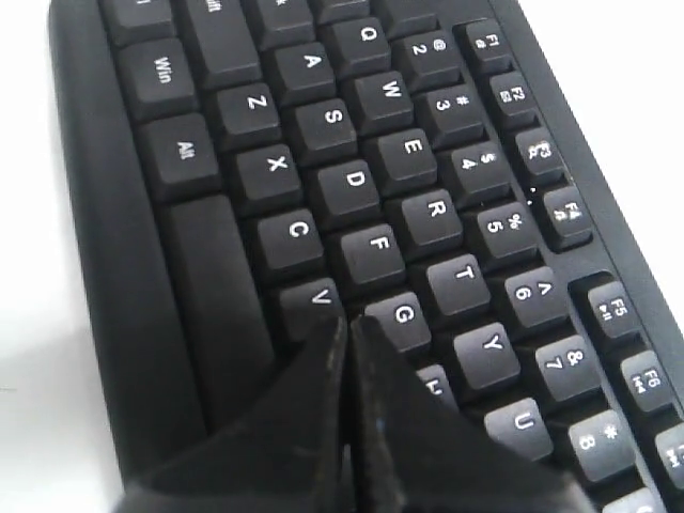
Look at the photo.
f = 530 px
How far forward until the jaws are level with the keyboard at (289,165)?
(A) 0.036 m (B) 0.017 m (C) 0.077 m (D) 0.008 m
A
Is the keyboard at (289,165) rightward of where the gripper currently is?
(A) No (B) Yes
A
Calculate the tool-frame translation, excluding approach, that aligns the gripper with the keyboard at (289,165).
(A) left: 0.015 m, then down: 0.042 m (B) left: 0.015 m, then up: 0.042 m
B
